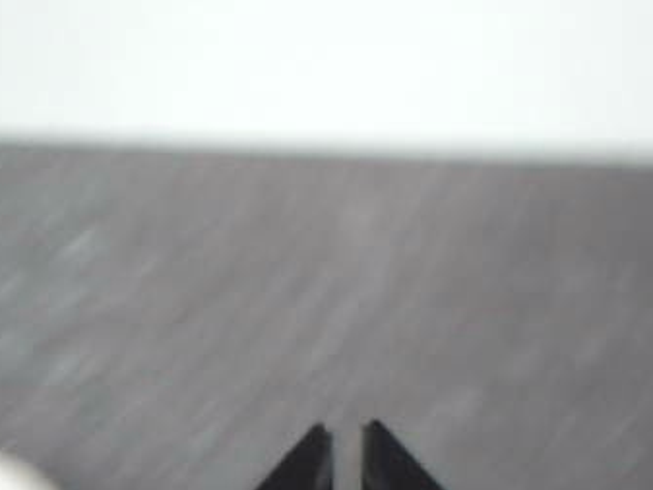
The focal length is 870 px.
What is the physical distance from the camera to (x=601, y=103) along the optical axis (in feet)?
2.36

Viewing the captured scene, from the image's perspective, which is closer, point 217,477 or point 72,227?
point 217,477

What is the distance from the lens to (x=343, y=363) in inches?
20.64

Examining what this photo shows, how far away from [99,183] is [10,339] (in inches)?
9.61

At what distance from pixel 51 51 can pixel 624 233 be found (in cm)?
57.3

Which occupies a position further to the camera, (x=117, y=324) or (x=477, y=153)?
(x=477, y=153)

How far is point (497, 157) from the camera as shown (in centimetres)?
75.8

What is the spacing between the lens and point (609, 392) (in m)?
0.48

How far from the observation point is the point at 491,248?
2.053ft

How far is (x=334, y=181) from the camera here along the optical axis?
2.467ft

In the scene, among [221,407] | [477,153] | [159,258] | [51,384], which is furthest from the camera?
[477,153]

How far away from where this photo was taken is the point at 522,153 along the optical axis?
2.493 feet

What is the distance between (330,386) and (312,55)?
1.220 feet

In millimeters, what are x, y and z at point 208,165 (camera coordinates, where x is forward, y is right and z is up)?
(809, -109, 74)

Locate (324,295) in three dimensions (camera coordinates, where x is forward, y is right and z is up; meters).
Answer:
(0.593, -0.001, -0.034)

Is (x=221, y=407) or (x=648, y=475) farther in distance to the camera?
(x=221, y=407)

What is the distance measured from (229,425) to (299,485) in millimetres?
395

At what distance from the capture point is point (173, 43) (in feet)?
2.68

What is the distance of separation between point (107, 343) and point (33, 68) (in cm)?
42.6

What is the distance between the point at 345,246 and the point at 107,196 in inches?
9.56

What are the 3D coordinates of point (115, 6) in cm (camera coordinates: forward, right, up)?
(81.8, -19.6, 22.2)

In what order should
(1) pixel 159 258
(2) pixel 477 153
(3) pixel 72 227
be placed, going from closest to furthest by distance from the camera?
(1) pixel 159 258
(3) pixel 72 227
(2) pixel 477 153

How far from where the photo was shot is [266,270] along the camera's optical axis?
0.63 metres
